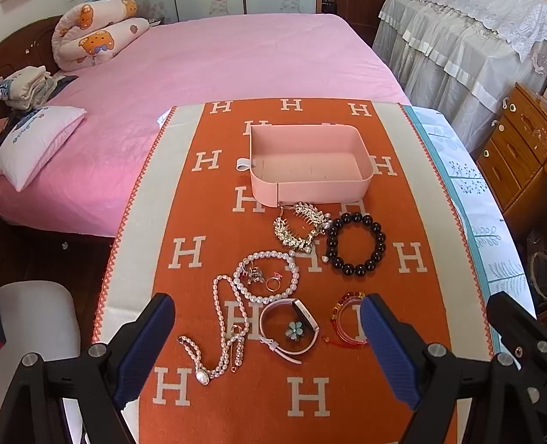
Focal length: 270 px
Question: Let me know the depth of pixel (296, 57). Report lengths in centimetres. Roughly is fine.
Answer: 99 centimetres

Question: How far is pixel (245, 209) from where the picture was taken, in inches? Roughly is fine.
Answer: 15 inches

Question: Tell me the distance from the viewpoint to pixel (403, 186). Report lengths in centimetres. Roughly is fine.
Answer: 40 centimetres

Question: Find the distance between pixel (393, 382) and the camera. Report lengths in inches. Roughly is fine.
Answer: 3 inches

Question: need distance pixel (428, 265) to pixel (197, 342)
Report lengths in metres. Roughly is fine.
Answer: 0.31 metres

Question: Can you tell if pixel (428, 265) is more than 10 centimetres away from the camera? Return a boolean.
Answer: true

